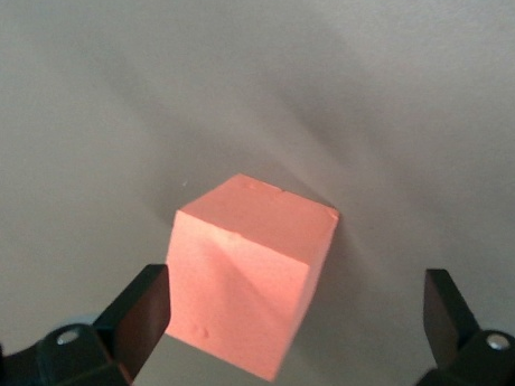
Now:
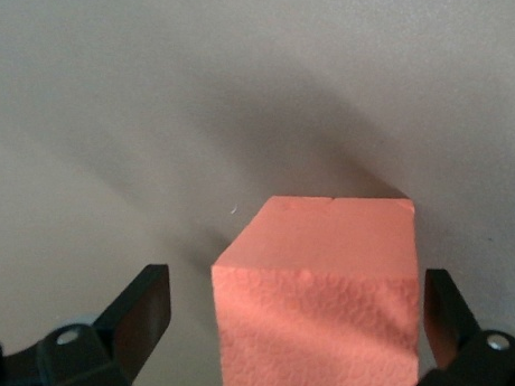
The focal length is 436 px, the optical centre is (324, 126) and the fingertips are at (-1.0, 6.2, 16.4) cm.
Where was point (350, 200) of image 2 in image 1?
[294, 197]
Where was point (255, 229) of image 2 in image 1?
[217, 194]
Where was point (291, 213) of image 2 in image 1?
[248, 191]
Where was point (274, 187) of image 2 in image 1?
[242, 168]
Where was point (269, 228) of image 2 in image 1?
[227, 197]
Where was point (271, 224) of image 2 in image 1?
[230, 194]
